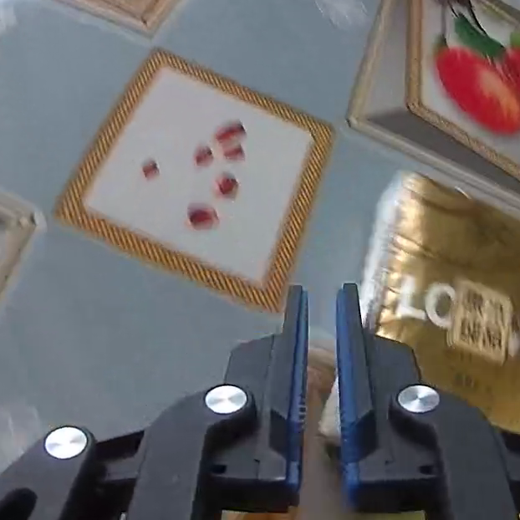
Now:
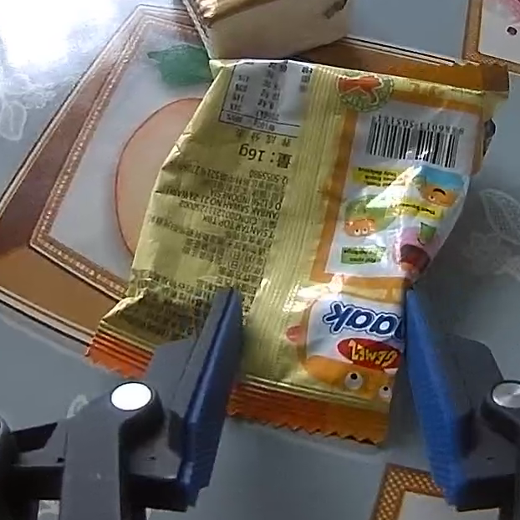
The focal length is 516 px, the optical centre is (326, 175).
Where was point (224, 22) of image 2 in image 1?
hidden
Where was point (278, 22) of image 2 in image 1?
out of view
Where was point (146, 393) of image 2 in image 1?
on the gripper
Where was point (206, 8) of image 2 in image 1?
hidden
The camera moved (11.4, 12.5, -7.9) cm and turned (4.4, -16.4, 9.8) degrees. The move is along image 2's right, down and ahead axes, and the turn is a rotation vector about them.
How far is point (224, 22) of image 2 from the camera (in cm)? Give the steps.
In image 1: hidden, so can't triangulate
Estimated depth: about 15.9 cm
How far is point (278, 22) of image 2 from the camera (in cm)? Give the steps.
In image 1: out of view, so can't triangulate
Estimated depth: about 16.8 cm
